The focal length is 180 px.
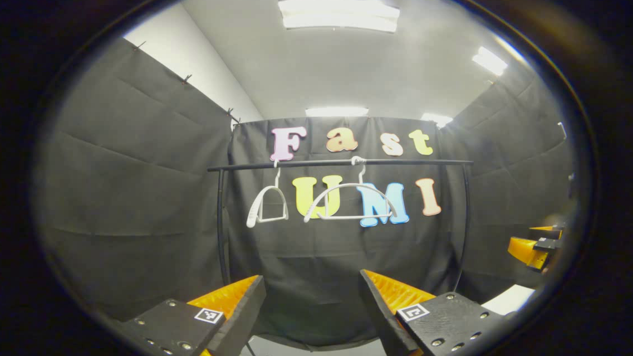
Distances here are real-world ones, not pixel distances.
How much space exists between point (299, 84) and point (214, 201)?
230.9 centimetres

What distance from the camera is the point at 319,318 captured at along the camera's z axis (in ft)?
2.82

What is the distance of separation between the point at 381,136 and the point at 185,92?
1614 mm

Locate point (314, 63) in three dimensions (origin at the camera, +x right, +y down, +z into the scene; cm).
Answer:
(1.2, -179.0, 198.7)

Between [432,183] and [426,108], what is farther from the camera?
[426,108]

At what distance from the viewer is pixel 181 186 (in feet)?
2.92

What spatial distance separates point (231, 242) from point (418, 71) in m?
3.10

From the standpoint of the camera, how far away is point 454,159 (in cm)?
109.0

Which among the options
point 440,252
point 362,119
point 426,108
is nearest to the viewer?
point 440,252

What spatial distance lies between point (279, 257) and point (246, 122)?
1.36m

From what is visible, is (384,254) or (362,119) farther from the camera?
(362,119)

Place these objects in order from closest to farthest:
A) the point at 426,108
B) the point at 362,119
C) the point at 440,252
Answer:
the point at 440,252 → the point at 362,119 → the point at 426,108

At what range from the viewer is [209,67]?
142.6 cm

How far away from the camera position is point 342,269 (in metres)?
0.99

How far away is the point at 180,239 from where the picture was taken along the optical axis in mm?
794

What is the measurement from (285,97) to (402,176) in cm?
245.3

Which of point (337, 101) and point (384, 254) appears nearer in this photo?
point (384, 254)

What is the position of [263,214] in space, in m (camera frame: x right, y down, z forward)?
(-0.387, 0.298, 1.228)

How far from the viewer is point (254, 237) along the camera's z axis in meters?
1.14

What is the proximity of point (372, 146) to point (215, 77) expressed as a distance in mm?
2017

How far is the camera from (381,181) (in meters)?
1.25

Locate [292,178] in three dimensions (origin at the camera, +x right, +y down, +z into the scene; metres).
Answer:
(-0.178, 0.000, 1.315)

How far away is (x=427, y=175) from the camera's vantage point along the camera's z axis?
1209 millimetres
